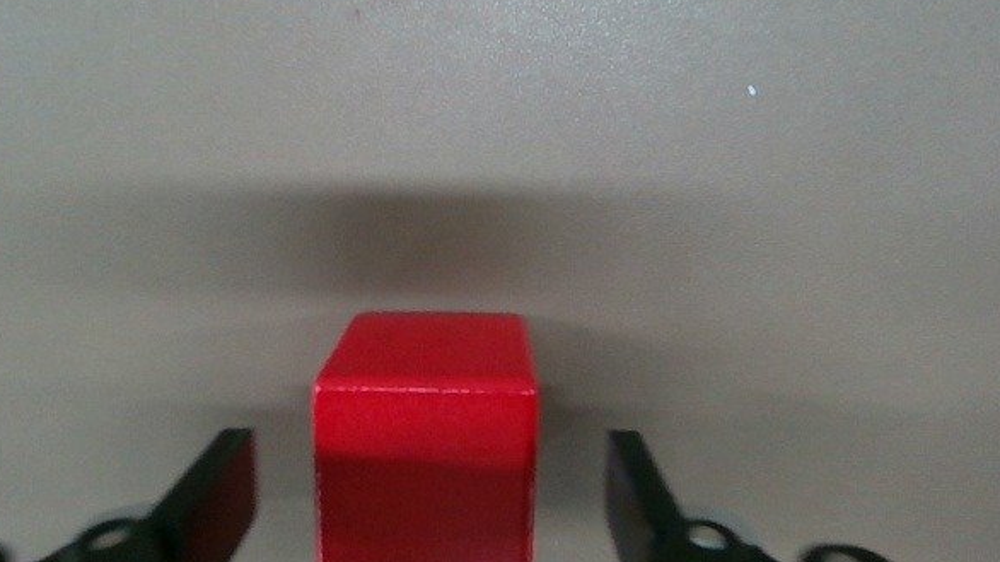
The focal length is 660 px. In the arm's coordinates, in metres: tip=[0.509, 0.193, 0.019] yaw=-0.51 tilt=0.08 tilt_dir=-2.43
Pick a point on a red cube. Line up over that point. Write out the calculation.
Red cube: pixel (425, 417)
Going straight down, the gripper lands at: (431, 450)
Error right in the image ~ 0.001 m
Error up in the image ~ 0.020 m
Image right, in the arm's axes = (cos(yaw), sin(yaw)) = (cos(-0.51), sin(-0.51)) = (0.873, -0.488)
Image up, in the arm's axes = (-sin(yaw), cos(yaw)) = (0.488, 0.873)
Move = error right * image right + error up * image up = 0.001 * (0.873, -0.488) + 0.020 * (0.488, 0.873) = (0.011, 0.017) m
Target = tip + move = (0.509, 0.193) + (0.011, 0.017) = (0.520, 0.210) m
Distance to move = sqrt(0.011**2 + 0.017**2) = 0.02025 m
Lined up already (within 0.02 m)? 0.02025 >= 0.02, so no
